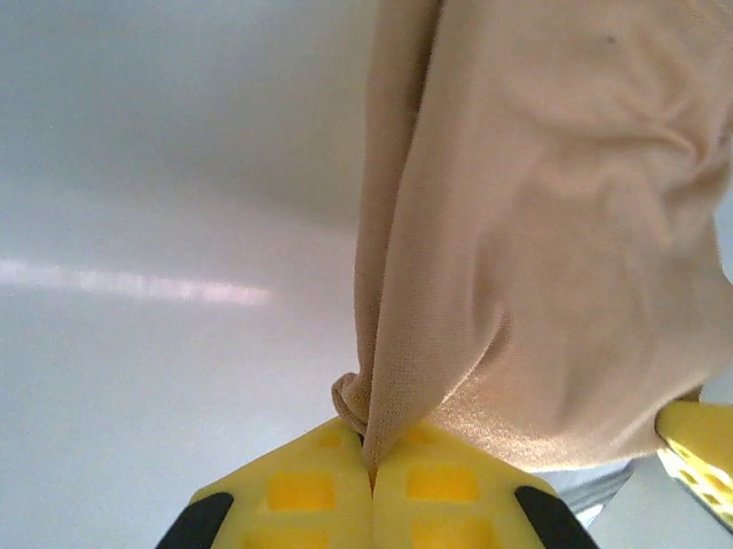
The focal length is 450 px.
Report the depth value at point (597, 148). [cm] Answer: Point (597, 148) sits about 17.7cm away.
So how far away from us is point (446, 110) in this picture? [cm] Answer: Close to 12.8cm.
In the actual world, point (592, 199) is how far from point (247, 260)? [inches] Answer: About 5.7in apart.
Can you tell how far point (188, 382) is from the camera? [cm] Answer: Point (188, 382) sits about 14.1cm away.
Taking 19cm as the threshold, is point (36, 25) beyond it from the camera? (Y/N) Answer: N
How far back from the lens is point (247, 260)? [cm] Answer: Looks like 12.8cm.
